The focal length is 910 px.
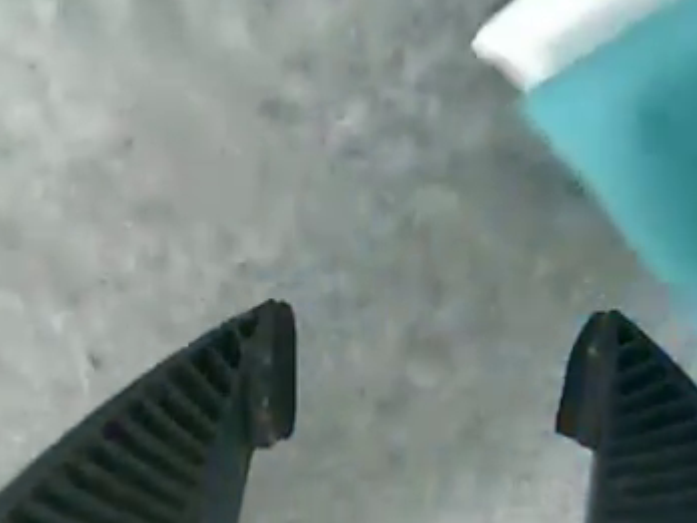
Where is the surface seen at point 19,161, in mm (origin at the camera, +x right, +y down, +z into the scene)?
(-71, -22, 195)

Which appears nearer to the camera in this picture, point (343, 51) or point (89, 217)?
point (343, 51)

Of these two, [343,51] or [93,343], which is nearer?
[343,51]

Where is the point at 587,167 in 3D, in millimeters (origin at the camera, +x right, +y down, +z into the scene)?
(40, -16, 150)

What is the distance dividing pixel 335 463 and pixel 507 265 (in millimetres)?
78

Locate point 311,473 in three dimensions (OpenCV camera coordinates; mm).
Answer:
(-10, 56, 248)

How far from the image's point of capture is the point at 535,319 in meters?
0.210

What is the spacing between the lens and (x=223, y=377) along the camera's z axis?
0.391 feet

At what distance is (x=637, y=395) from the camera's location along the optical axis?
111 millimetres

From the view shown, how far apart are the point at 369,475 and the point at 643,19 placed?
14.7 cm

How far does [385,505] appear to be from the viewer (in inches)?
10.00

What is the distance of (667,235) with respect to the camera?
15.2 centimetres

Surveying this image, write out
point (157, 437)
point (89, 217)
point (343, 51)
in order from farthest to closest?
point (89, 217)
point (343, 51)
point (157, 437)

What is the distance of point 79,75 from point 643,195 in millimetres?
111

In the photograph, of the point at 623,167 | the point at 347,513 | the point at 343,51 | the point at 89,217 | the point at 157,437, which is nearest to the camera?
the point at 157,437

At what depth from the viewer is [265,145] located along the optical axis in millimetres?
188

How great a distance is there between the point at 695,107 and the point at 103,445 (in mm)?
98

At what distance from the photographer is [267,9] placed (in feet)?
0.556

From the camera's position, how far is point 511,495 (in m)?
0.247

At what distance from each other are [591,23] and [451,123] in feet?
0.122

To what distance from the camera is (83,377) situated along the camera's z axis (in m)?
0.234

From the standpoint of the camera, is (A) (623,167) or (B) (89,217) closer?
(A) (623,167)

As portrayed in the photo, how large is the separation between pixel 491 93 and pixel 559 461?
10.7 centimetres
